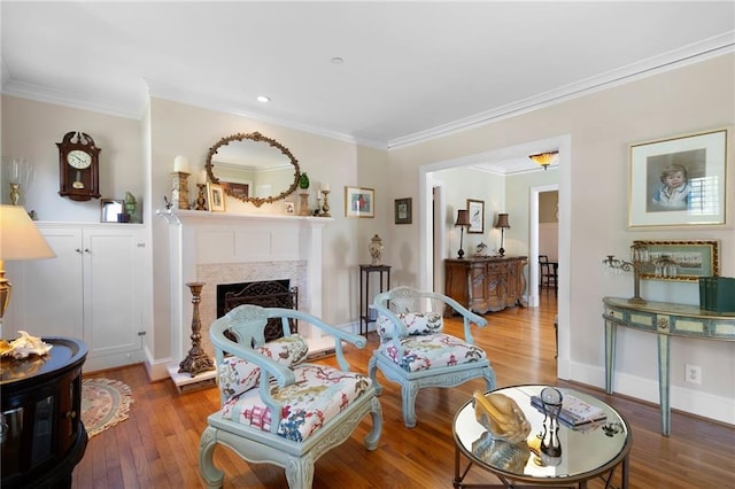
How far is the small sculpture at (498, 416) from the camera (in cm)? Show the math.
Endpoints: (474, 391), (526, 439)
Physical span ≈ 28.8 cm
Apparent span = √((526 − 474)² + (439 − 391)²) = 71 px
Focal length ≈ 350 px
Depth = focal length × physical span / apparent span = 350 × 28.8 / 71 = 142.0 cm
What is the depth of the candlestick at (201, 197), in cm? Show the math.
Endpoints: (202, 184), (201, 210)
Physical span ≈ 24.3 cm
Apparent span = √((202 − 201)² + (210 − 184)²) = 26 px
Depth = focal length × physical span / apparent span = 350 × 24.3 / 26 = 327.1 cm
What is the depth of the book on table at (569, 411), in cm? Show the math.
Endpoints: (530, 397), (606, 418)
Physical span ≈ 36.7 cm
Apparent span = √((606 − 530)² + (418 − 397)²) = 79 px
Depth = focal length × physical span / apparent span = 350 × 36.7 / 79 = 162.6 cm
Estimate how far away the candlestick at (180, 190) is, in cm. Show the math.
Endpoints: (181, 171), (180, 209)
Physical span ≈ 32.8 cm
Apparent span = √((181 − 180)² + (209 − 171)²) = 38 px
Depth = focal length × physical span / apparent span = 350 × 32.8 / 38 = 302.1 cm
